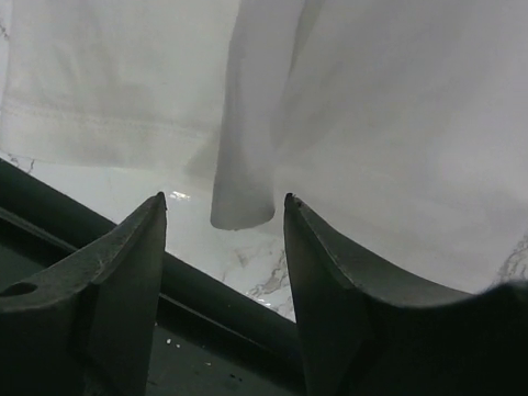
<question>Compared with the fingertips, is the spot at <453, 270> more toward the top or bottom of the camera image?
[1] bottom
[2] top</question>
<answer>[1] bottom</answer>
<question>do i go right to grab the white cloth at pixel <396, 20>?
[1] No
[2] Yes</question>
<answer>[2] Yes</answer>
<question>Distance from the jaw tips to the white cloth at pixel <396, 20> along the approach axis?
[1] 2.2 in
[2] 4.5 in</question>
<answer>[1] 2.2 in</answer>
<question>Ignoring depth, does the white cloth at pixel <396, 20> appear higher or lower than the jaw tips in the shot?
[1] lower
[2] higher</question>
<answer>[2] higher</answer>
